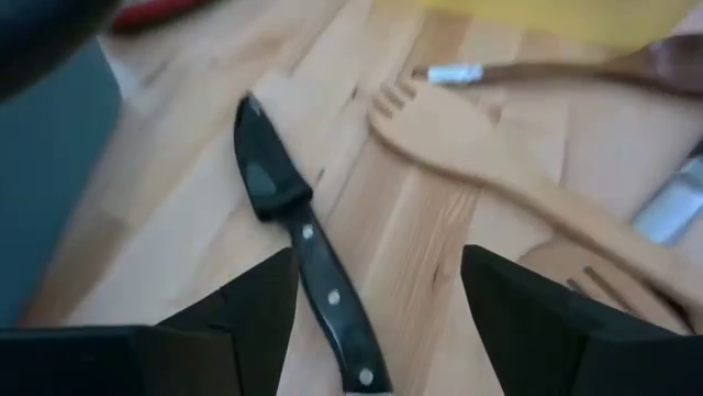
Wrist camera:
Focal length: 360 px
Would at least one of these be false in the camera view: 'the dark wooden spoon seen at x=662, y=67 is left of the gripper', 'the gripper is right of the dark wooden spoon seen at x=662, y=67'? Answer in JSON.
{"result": "yes"}

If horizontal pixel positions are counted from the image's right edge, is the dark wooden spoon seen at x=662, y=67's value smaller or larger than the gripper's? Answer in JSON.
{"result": "smaller"}

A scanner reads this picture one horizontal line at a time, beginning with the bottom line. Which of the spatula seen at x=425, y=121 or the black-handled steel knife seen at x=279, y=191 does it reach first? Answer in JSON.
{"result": "the black-handled steel knife"}

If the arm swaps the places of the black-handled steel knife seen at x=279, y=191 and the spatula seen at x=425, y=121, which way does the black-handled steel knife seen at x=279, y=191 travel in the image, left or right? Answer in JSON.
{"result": "right"}

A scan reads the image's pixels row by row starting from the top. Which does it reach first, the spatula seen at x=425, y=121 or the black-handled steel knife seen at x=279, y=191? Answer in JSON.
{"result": "the spatula"}

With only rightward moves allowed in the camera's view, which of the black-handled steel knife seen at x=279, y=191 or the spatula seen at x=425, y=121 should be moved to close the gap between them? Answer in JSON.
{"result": "the black-handled steel knife"}

